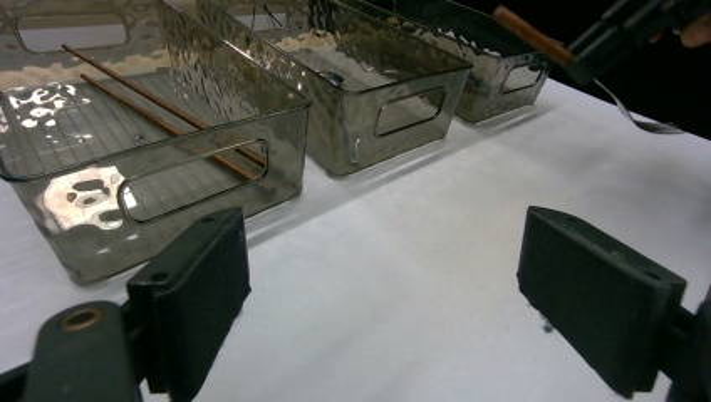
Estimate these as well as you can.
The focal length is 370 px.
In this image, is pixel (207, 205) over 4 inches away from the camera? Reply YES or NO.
YES
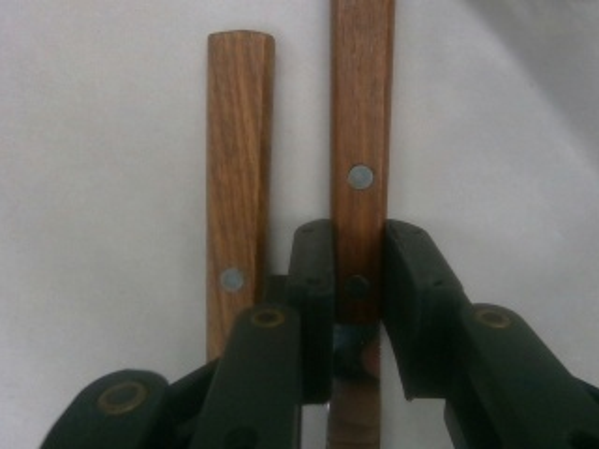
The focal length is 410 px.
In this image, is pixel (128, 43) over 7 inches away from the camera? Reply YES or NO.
NO
